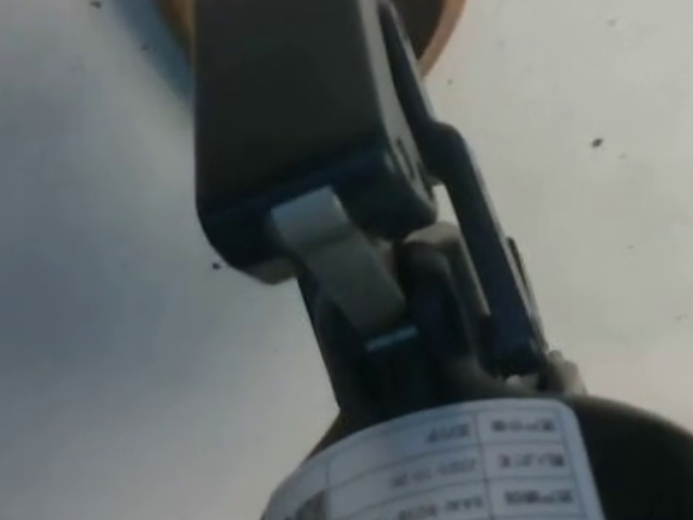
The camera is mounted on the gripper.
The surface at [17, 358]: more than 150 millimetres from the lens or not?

yes

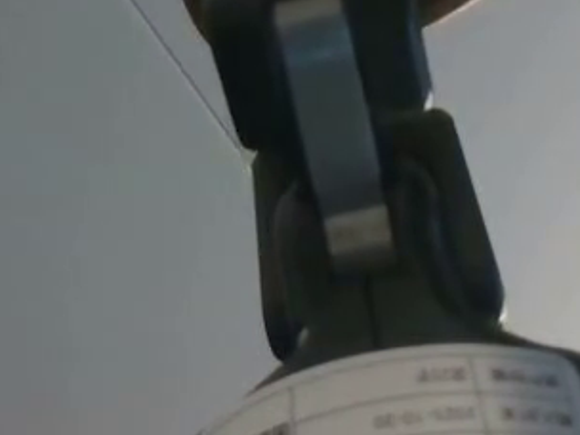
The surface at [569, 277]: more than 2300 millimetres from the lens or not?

no

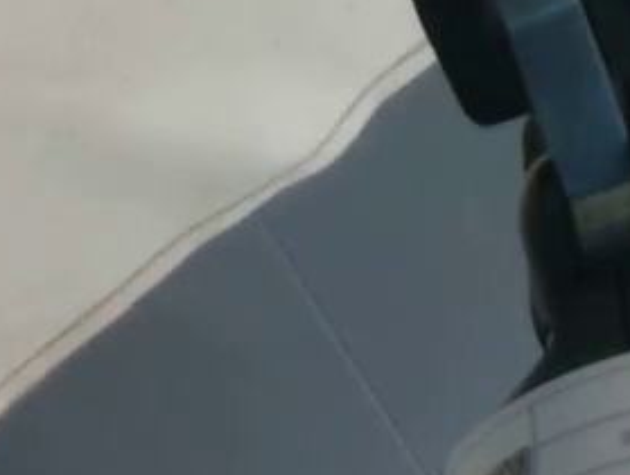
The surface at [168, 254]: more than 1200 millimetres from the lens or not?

no

